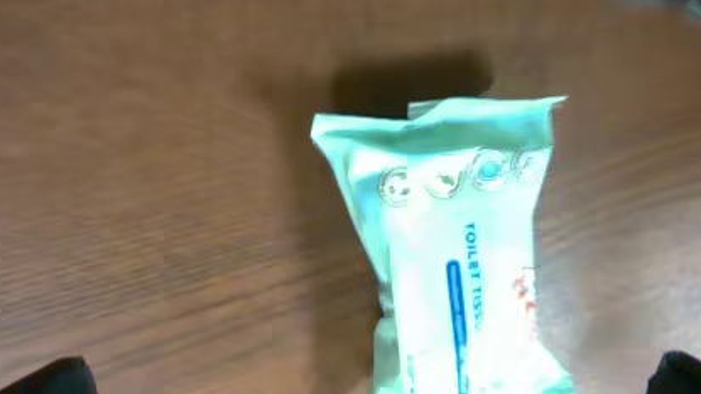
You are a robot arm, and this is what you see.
Query: between pixel (2, 120) and pixel (622, 193) which is further from camera
Reply in plain English.
Result: The more distant is pixel (622, 193).
Query: Pixel (608, 327) is how far from the camera in mm? Reply in plain English.
Result: That's 237 millimeters.
Query: What's the z-distance of pixel (95, 82) from the camera in mm? Reply in plain English.
Result: It's 168 millimeters away.
Query: If I'm looking through this camera, how far away is pixel (36, 186) in mm? Reply in plain English.
Result: That's 169 millimeters.
Query: Guess how far pixel (445, 193) is from the lens. In mm, please. Reply in plain English.
Result: It's 172 millimeters away.
